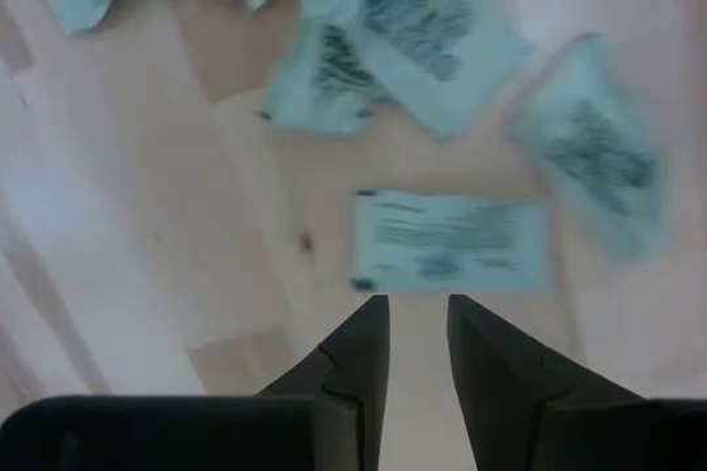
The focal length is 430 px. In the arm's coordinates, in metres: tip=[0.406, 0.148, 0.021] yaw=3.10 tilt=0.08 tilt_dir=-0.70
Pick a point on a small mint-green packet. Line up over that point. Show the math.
Small mint-green packet: pixel (443, 242)
Going straight down, the gripper lands at: (417, 274)
Offset right in the picture ≈ 0.007 m
Offset up in the picture ≈ 0.010 m
Picture right, in the arm's axes = (cos(yaw), sin(yaw)) = (cos(3.10), sin(3.10)) = (-0.999, 0.042)
Picture up, in the arm's axes = (-sin(yaw), cos(yaw)) = (-0.042, -0.999)
Move = offset right × picture right + offset up × picture up = 0.007 × (-0.999, 0.042) + 0.010 × (-0.042, -0.999) = (-0.007, -0.010) m
Goal = tip + move = (0.406, 0.148) + (-0.007, -0.010) = (0.399, 0.138) m
Length of the move = √((-0.007)² + (-0.010)²) = 0.012 m
Lined up before moving (within 0.02 m)? 0.012 < 0.02, so yes
